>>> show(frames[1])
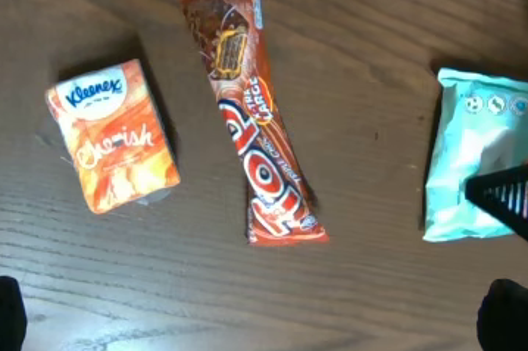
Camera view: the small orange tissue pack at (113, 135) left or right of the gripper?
Left.

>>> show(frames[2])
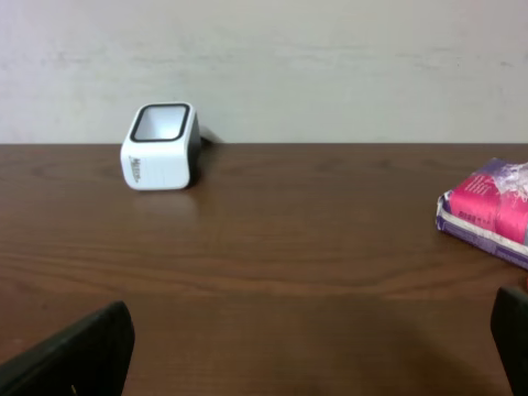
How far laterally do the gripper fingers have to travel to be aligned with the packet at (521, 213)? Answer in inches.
8.0 in right.

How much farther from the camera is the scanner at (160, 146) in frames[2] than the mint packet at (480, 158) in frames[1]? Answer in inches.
4.8 in.

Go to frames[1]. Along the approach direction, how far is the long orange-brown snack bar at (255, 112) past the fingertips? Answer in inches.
Approximately 7.6 in.

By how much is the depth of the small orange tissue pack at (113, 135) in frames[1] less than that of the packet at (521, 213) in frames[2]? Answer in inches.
2.9 in.

